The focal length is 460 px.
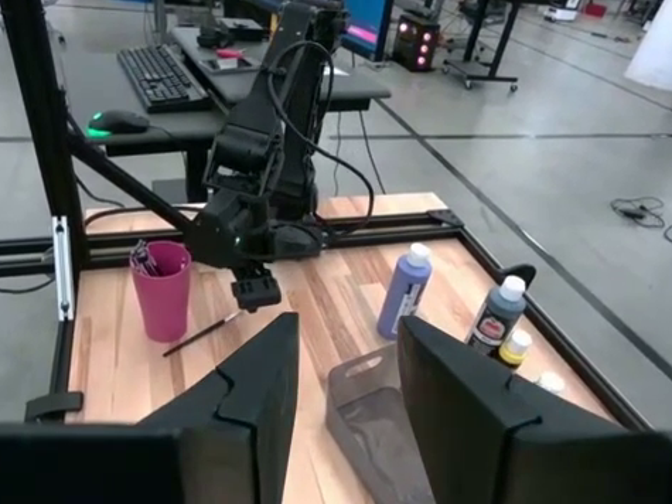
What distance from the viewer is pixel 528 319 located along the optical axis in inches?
32.34

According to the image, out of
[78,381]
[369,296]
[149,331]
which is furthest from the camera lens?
[369,296]

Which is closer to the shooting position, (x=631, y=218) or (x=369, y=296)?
(x=369, y=296)

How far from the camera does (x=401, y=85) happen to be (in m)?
5.085

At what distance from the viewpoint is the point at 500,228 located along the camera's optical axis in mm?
2980

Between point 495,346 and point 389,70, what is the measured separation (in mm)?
5406

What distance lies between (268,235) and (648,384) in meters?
2.183

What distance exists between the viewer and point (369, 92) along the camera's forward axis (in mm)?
1267

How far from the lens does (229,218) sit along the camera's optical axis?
501mm

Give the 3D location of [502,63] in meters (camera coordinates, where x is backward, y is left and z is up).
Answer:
(-6.327, -2.246, 2.557)

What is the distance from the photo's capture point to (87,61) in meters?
1.361

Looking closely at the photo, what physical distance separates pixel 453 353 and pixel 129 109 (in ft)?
4.008

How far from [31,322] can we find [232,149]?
1769 millimetres

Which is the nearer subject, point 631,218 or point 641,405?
point 641,405

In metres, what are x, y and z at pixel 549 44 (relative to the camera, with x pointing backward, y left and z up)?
(-7.103, -3.218, 3.138)

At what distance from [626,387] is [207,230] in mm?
2177

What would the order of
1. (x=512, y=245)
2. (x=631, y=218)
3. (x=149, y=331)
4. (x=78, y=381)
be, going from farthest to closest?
(x=631, y=218) → (x=512, y=245) → (x=149, y=331) → (x=78, y=381)

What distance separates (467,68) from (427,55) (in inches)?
21.32

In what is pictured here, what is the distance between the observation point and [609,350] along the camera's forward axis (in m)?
2.230

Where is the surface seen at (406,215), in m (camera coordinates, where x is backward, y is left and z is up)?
(-1.017, -0.153, 0.079)

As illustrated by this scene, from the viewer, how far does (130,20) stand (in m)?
4.913

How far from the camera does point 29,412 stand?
20.66 inches
